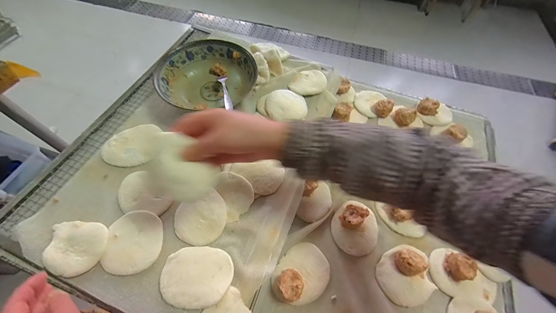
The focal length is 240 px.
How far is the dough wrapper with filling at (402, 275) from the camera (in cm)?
38.3
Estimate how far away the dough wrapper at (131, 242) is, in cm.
35.8
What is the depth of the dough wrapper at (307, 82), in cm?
53.6
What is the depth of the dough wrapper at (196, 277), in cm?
33.8
